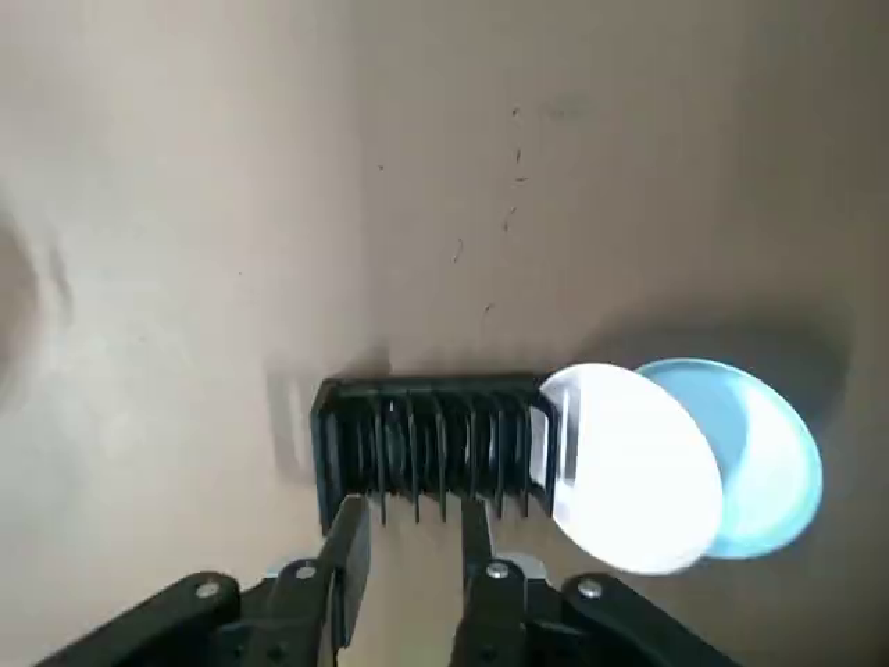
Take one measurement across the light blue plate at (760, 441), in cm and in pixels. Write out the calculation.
Physical size ≈ 16.8 cm
Edges: (707, 360), (780, 548)
Size in the image = √((780 − 707)² + (548 − 360)²) = 202 px
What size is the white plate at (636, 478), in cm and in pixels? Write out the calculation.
Physical size ≈ 18.0 cm
Edges: (623, 368), (645, 573)
Size in the image = √((645 − 623)² + (573 − 368)²) = 206 px
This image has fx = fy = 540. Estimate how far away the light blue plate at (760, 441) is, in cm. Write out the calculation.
Distance = focal length × physical size / size in the image = 540 × 16.8 / 202 = 44.9 cm
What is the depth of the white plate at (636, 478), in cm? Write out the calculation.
Distance = focal length × physical size / size in the image = 540 × 18.0 / 206 = 47.2 cm
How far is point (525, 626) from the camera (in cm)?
8.7
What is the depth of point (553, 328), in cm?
50.8
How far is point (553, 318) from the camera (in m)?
0.51
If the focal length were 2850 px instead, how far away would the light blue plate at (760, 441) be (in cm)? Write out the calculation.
Distance = focal length × physical size / size in the image = 2850 × 16.8 / 202 = 237.0 cm
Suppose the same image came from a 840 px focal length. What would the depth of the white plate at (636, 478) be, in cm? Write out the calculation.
Distance = focal length × physical size / size in the image = 840 × 18.0 / 206 = 73.4 cm
